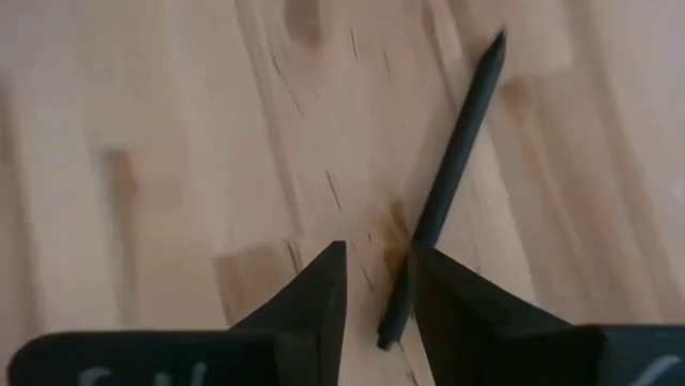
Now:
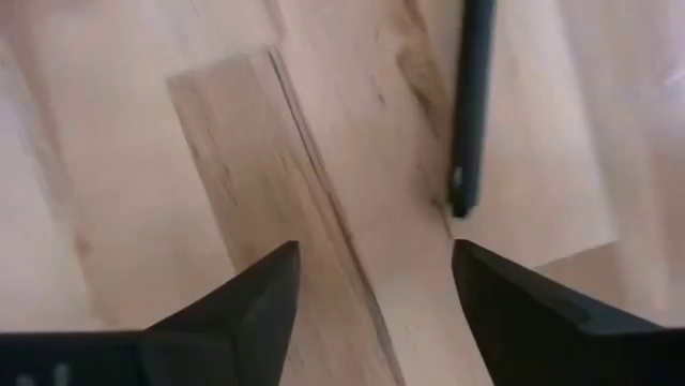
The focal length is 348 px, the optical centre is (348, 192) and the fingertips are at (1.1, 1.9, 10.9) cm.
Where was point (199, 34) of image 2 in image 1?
[241, 225]
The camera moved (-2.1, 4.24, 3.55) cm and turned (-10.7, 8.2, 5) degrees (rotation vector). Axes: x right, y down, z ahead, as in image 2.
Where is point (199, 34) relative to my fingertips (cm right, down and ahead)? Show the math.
Match in image 1: (241, 225)
Lens distortion: small
Without the rotation = (241, 225) rotated by (10.7, -8.2, -5) degrees = (185, 172)
Shift in y = 172 − 34 = 138 px
Pixels from centre = 172 − 192 = -20 px
Depth = (focal length × move down − pixels from centre × move ahead) ÷ shift = (348 × 4.24 − (-20) × 3.55) ÷ 138 = (1475.52 − (-71)) ÷ 138 = 1546.52 ÷ 138 = 11.2 cm
Right of the camera = (x − centre x) × depth ÷ focal length = (199 − 348) × 11.2 ÷ 348 = -4.8 cm
Down from the camera = (y − centre y) × depth ÷ focal length = (34 − 192) × 11.2 ÷ 348 = -5.1 cm
Offset = (right, down, depth) − fingertips = (-4.8, -5.1, 11.2) − (1.1, 1.9, 10.9) = (-5.9, -7.0, 0.3) cm
Between the fingers? no
